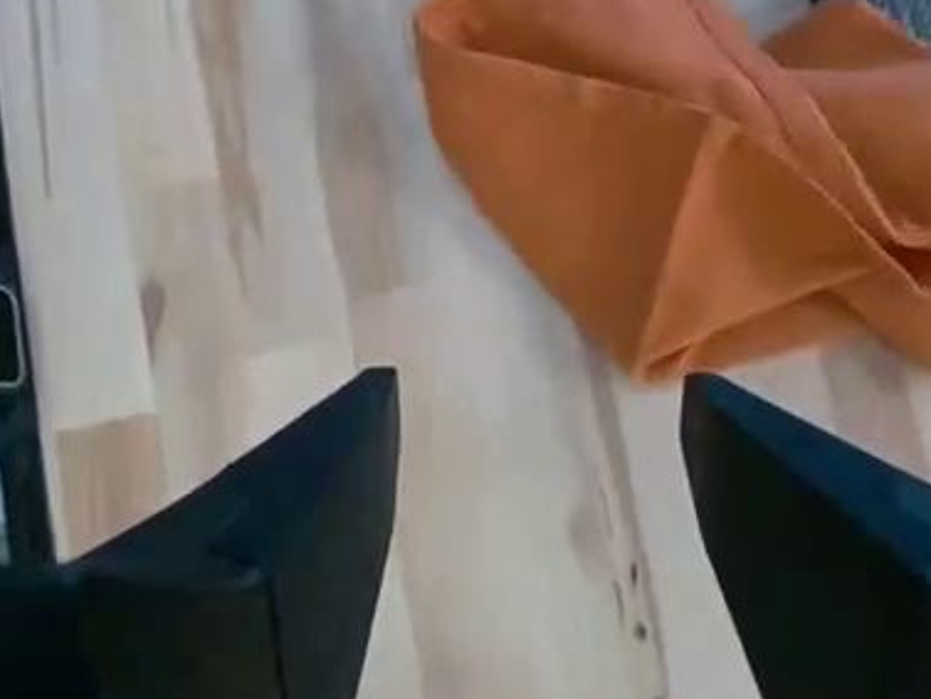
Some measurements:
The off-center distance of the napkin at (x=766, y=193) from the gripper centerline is 8.3 cm to the right.
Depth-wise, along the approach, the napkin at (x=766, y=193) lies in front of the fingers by 15.0 cm.
